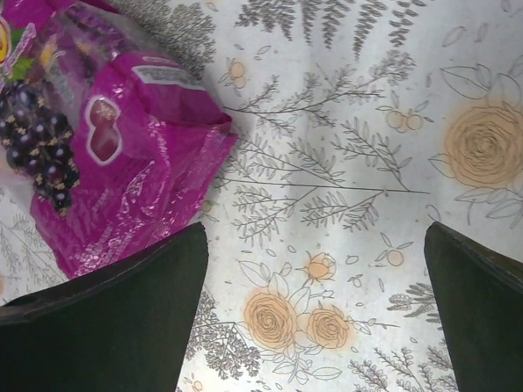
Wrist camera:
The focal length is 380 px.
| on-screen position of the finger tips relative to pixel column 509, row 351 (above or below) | Above. |
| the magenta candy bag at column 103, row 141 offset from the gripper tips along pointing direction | 2.7 inches. |
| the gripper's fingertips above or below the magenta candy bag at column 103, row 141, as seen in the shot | Below. |
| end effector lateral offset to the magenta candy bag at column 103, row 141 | 4.6 inches to the left. |
